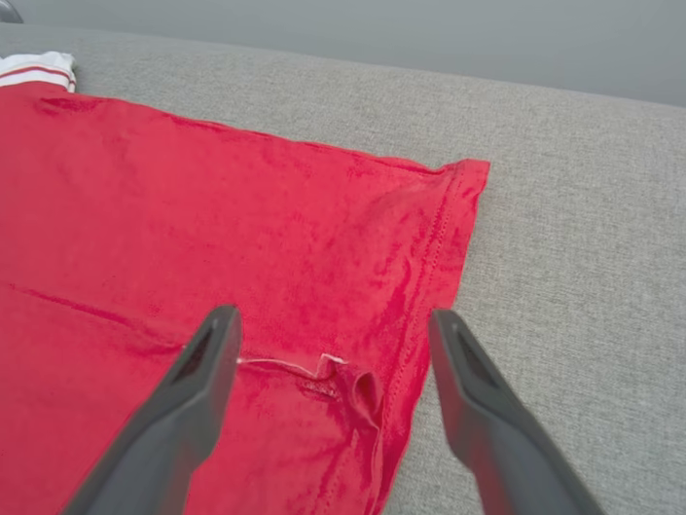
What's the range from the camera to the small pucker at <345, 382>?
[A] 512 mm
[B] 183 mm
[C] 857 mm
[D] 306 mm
B
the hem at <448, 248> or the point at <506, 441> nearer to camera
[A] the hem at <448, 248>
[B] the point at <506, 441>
B
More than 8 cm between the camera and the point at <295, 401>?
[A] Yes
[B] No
A
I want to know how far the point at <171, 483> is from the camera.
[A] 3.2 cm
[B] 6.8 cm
B
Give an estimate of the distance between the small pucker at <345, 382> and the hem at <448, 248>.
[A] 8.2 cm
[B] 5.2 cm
A
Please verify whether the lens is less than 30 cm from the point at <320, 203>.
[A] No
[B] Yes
B
